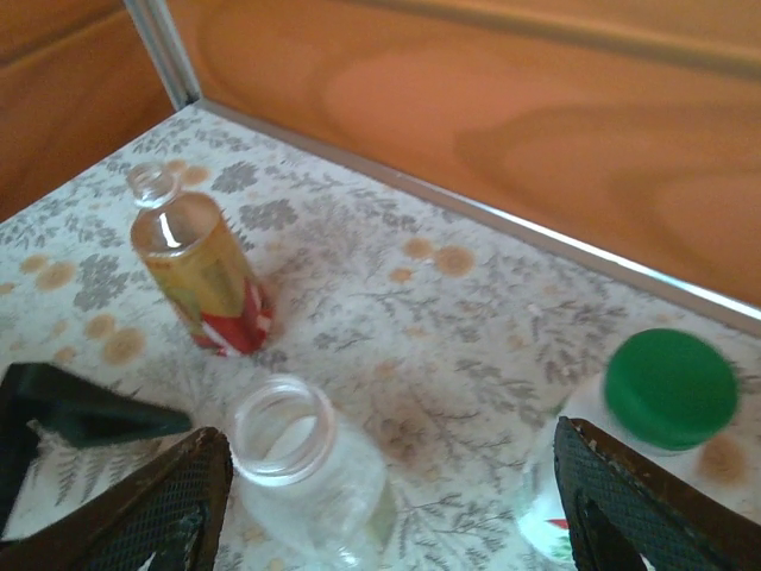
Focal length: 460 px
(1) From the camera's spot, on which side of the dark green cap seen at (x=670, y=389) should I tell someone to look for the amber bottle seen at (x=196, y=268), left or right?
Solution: left
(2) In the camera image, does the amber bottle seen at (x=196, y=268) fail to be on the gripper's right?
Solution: yes
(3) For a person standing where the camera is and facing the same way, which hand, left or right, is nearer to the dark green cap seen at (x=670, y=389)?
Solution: right
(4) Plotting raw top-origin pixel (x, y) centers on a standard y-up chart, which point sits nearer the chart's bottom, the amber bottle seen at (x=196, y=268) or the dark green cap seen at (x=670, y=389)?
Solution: the amber bottle
